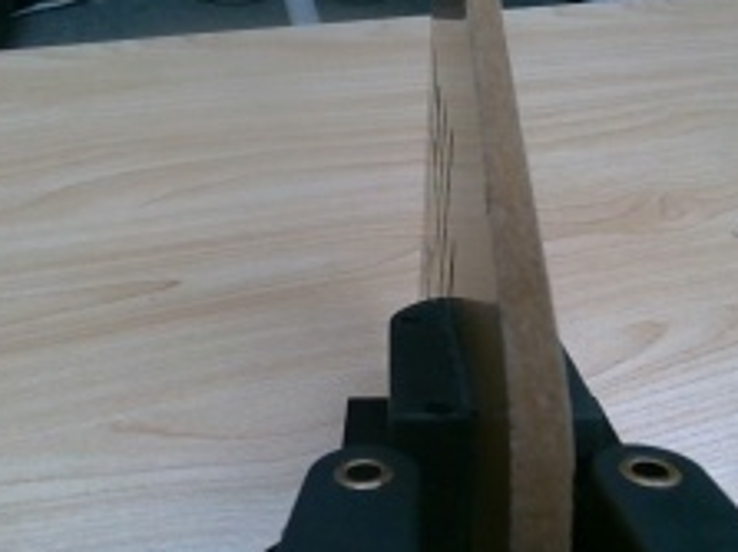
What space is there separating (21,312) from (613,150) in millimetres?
252

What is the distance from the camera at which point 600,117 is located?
34.3 cm

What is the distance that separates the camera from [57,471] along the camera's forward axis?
207mm

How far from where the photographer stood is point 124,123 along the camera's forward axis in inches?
12.70

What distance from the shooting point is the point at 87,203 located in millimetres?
287

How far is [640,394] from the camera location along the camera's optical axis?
0.232 m

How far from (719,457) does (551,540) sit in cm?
18.3

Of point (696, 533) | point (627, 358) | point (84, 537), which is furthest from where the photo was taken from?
point (627, 358)

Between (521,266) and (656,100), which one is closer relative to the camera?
(521,266)

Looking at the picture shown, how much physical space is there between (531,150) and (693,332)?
0.369 feet

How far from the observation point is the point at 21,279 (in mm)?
257

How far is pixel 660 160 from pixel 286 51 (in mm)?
189

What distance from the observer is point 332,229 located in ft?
0.924

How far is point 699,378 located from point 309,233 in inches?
5.92

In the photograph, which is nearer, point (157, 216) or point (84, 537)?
point (84, 537)

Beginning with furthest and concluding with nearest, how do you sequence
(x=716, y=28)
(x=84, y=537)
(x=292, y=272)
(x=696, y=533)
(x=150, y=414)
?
(x=716, y=28), (x=292, y=272), (x=150, y=414), (x=84, y=537), (x=696, y=533)

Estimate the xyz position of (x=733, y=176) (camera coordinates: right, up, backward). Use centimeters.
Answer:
(16.1, 4.4, -31.5)

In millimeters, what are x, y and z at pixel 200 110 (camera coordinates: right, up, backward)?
(-76, 74, -331)

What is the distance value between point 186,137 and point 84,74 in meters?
0.072

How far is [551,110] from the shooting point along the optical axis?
0.344m

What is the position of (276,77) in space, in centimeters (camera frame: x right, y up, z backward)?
(-4.4, 9.5, -35.4)

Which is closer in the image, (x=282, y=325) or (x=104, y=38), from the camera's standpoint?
(x=282, y=325)

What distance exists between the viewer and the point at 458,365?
9.4 centimetres
